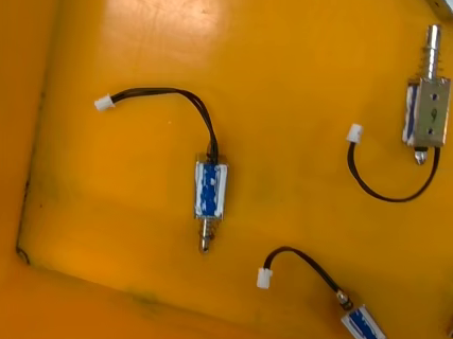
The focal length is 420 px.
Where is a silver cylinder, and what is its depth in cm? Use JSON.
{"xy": [430, 55], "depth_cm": 18.1}
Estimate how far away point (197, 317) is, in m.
0.238
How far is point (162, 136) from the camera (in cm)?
20.8
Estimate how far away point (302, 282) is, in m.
0.229
